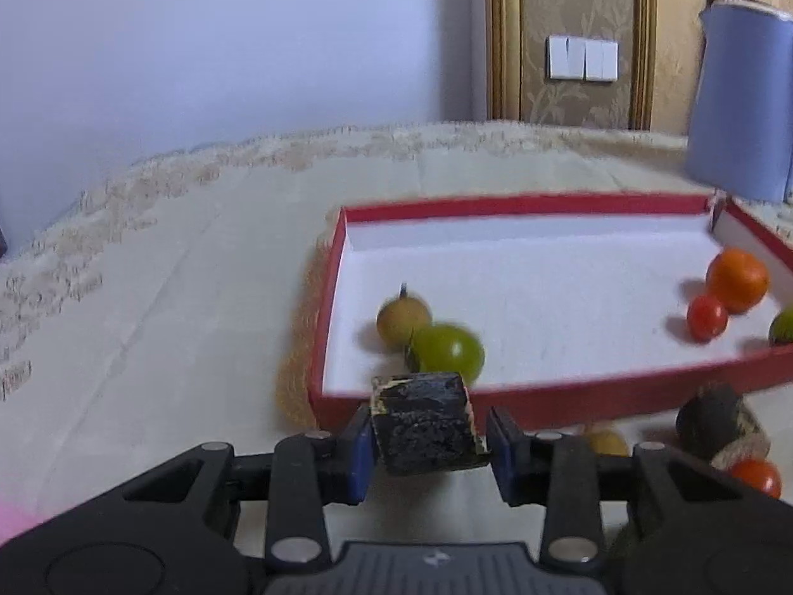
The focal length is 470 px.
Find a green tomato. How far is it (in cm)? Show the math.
Location: (443, 346)
Opposite edges: (410, 342), (483, 359)
Size in the image = √((483 - 410)² + (359 - 342)²) = 75 px
Actual size ≈ 3.4 cm
Depth = focal length · actual size / size in the image = 470 · 3.4 / 75 = 21.3 cm
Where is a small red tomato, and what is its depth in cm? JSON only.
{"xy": [707, 315], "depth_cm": 24.0}
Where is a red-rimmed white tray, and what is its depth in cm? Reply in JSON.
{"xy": [576, 289], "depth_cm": 29.5}
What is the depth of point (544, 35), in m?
0.848
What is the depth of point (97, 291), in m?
0.315
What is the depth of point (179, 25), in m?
0.741
